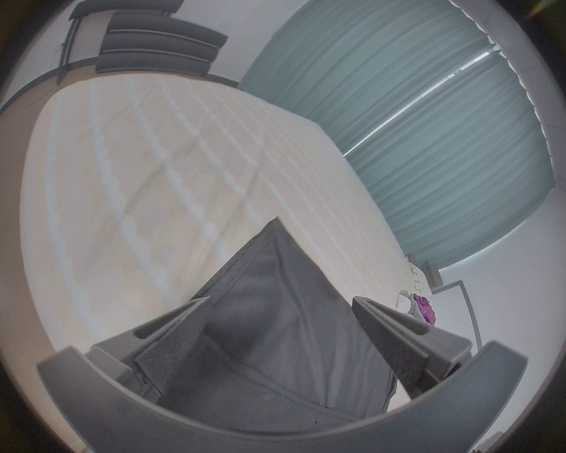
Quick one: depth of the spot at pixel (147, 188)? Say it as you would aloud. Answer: Fourteen centimetres.
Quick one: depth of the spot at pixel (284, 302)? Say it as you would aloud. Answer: Nineteen centimetres.
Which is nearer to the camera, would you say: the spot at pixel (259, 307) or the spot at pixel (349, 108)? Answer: The spot at pixel (259, 307).
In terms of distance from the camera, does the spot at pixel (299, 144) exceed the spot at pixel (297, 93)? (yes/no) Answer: No.
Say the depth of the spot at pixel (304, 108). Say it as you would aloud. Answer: One hundred thirty-eight centimetres.
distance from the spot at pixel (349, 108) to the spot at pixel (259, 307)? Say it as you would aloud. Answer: One hundred seventy-one centimetres.
